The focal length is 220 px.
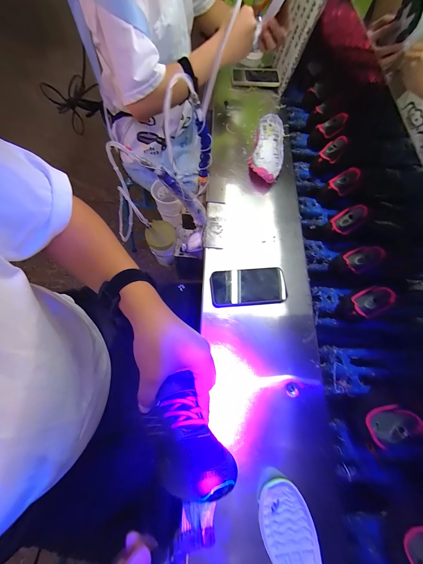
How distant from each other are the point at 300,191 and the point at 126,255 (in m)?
0.61

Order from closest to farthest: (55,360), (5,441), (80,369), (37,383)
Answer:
1. (5,441)
2. (37,383)
3. (55,360)
4. (80,369)

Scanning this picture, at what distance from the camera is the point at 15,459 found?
214mm

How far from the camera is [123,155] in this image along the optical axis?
74.0cm

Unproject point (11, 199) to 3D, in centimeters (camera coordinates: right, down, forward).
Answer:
(-19.2, -8.0, 21.2)

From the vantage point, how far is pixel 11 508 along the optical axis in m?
0.23

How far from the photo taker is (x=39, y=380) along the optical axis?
0.782ft

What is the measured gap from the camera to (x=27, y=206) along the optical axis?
0.23m

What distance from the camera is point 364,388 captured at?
475 mm

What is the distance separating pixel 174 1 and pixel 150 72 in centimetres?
18.7

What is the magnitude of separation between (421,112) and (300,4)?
0.51 metres

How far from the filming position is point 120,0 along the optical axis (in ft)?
1.39

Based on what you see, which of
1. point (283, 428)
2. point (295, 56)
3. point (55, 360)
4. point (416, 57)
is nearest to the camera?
point (55, 360)

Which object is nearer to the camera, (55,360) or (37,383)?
(37,383)

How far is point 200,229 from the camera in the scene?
562 millimetres

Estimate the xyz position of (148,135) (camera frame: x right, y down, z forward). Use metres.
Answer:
(-0.200, -0.463, 0.696)

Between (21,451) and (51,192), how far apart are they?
27.4cm

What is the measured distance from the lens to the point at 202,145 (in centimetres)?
51.0

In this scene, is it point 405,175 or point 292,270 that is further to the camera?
point 405,175

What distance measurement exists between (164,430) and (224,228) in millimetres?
432

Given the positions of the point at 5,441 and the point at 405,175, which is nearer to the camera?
the point at 5,441

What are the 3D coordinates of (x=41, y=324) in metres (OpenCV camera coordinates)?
(-0.206, 0.051, 0.266)

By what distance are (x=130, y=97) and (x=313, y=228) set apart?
0.55m
